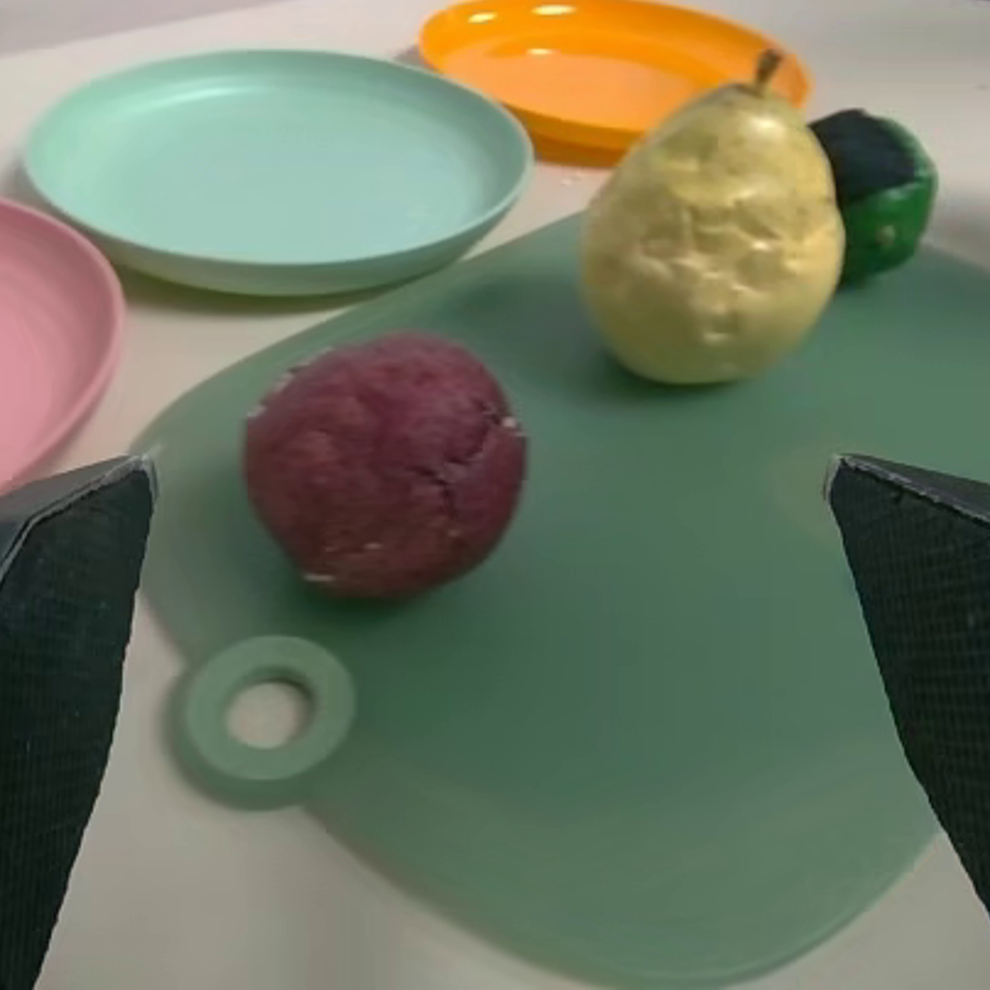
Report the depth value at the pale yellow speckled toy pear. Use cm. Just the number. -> 25.2
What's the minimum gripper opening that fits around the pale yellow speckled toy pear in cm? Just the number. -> 7.4
